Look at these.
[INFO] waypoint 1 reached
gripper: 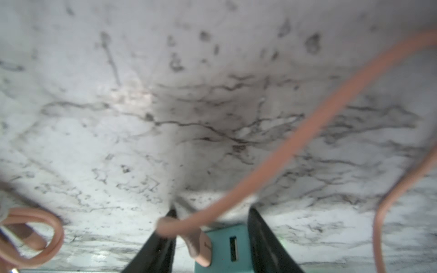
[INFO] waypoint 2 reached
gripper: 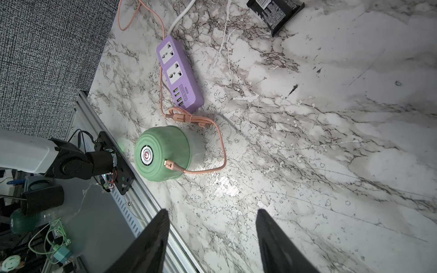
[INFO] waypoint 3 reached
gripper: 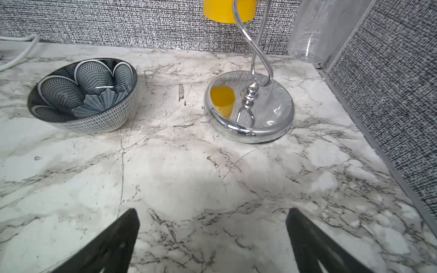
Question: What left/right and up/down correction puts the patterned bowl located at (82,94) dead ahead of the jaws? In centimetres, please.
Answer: 19.1 centimeters left and 3.5 centimeters up

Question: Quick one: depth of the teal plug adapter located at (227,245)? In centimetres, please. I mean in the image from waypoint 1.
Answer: 9.7 centimeters

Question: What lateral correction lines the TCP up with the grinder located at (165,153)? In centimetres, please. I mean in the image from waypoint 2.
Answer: 7.1 centimeters left

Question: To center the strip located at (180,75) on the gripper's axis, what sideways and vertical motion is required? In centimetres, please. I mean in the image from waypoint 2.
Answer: 7.1 centimeters left and 4.5 centimeters up

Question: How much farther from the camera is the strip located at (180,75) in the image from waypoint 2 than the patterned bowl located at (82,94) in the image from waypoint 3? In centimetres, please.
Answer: 9.6 centimeters

